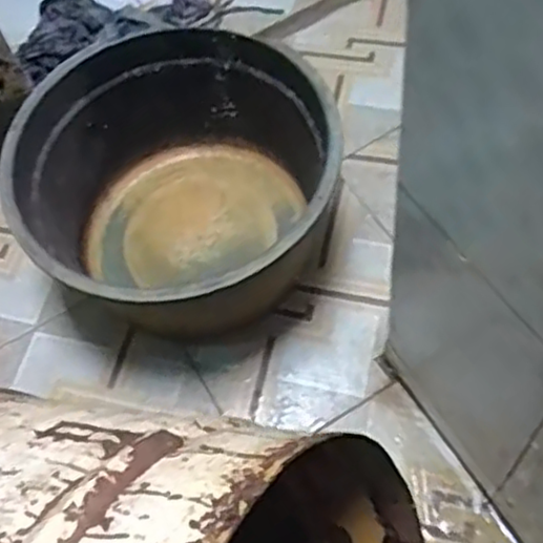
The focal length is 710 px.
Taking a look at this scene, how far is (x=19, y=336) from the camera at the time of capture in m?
1.225

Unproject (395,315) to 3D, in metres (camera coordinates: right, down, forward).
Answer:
(0.176, 0.062, 1.021)

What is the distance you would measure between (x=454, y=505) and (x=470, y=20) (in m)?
0.757

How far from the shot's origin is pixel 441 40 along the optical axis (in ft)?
1.691

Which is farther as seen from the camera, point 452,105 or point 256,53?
point 256,53

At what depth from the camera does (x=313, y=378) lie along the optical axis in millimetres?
1156

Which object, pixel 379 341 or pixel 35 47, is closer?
pixel 379 341

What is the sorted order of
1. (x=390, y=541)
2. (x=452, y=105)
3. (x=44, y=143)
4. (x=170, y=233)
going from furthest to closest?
(x=170, y=233)
(x=44, y=143)
(x=390, y=541)
(x=452, y=105)

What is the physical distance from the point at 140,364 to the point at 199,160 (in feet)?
1.302

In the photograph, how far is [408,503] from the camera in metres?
0.733

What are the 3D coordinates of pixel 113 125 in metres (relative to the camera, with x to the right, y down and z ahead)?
(-0.270, -0.250, 1.204)

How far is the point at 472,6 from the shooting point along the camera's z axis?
46.5 cm

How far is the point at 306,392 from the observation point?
1.143m

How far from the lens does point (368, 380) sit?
114.4 cm

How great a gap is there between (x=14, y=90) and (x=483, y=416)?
97.2 cm

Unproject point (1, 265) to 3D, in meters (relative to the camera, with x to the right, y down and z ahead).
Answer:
(-0.491, -0.012, 1.283)

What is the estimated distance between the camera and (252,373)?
117.2 cm

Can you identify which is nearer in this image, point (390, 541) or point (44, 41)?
point (390, 541)

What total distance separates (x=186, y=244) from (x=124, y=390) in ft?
0.923

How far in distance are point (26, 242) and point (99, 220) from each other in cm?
28.1

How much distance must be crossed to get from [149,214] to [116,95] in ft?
0.758

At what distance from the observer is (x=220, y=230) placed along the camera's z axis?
1.314 meters

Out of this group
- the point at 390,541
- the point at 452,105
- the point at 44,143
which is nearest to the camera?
the point at 452,105
